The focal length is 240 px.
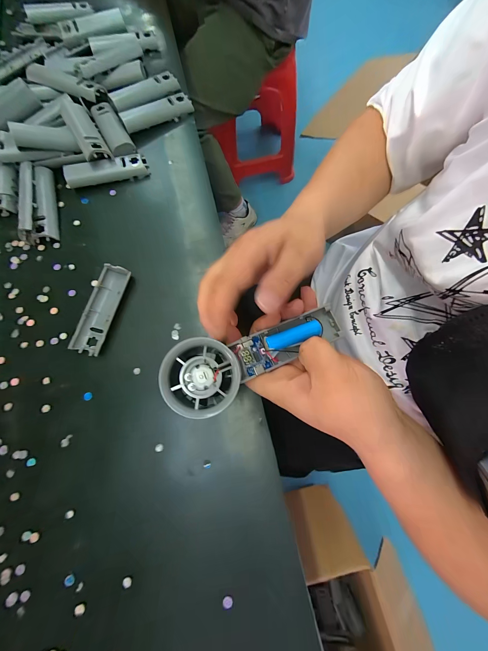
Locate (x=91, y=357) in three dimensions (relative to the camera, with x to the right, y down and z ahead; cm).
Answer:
(-17.0, 3.6, 27.1)

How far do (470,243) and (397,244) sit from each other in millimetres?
57

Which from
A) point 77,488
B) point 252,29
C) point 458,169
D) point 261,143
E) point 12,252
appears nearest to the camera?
point 458,169

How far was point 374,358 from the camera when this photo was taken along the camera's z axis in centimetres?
29.6

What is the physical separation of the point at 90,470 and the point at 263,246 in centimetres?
27.9

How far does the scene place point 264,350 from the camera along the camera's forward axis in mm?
200

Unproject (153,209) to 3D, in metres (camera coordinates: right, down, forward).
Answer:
(-0.124, -0.159, 0.332)

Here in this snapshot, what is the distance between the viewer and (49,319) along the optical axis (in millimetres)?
291

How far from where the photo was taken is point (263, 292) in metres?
0.182

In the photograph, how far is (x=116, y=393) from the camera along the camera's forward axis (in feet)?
0.875

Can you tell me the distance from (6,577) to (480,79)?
58.6 centimetres

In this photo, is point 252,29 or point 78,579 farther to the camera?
point 252,29

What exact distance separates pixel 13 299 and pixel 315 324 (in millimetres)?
358

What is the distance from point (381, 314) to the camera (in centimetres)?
26.9

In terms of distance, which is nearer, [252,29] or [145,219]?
[145,219]

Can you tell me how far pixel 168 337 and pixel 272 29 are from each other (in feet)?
3.120

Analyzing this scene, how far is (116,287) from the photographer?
0.955ft

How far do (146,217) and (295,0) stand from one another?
82.6cm

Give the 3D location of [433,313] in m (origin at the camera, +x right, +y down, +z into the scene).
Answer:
(0.196, -0.012, 0.252)

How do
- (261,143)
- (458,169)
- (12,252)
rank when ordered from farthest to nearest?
1. (261,143)
2. (12,252)
3. (458,169)

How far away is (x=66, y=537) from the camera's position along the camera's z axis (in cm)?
23.3

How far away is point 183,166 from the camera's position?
0.342 metres

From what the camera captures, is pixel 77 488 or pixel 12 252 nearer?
pixel 77 488
